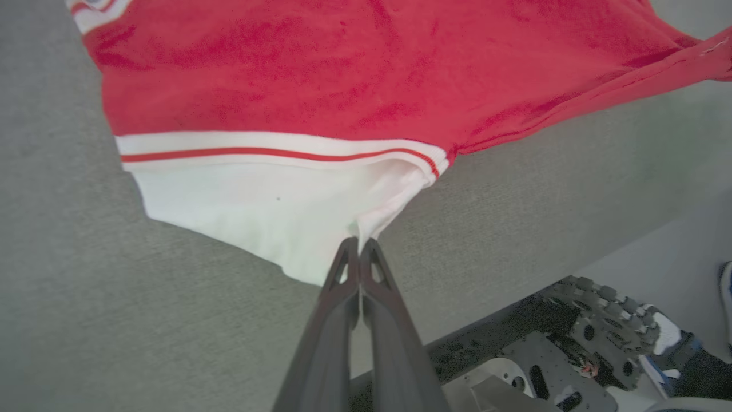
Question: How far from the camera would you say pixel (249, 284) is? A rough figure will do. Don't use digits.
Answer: one hundred fifty-four millimetres

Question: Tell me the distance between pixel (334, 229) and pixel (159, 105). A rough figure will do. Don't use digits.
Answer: one hundred nine millimetres

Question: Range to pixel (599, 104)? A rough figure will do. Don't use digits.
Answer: one hundred ninety-five millimetres

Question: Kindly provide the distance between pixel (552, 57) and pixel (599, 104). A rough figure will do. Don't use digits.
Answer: forty-nine millimetres

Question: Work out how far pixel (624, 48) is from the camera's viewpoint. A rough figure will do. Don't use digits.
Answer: one hundred ninety-five millimetres

